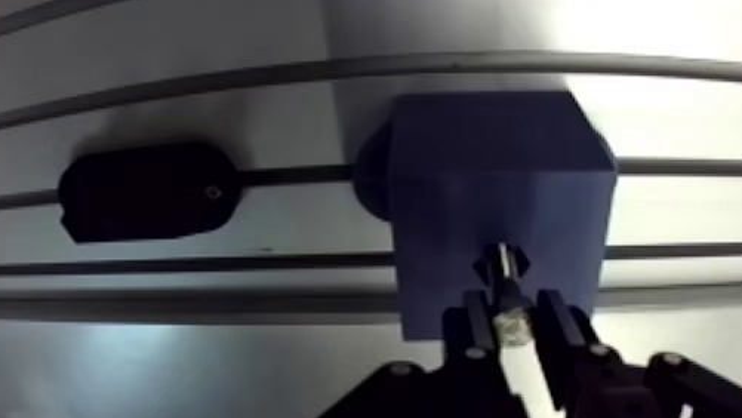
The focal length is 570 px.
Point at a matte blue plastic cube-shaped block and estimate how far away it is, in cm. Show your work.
Location: (499, 156)
Edges: (390, 217), (608, 212)
Apparent span = √((608 - 390)² + (217 - 212)²) = 218 px
True span ≈ 7.3 cm
Depth = focal length · true span / apparent span = 570 · 7.3 / 218 = 19.1 cm
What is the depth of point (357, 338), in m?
0.306
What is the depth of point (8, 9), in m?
0.204
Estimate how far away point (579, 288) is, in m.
0.203
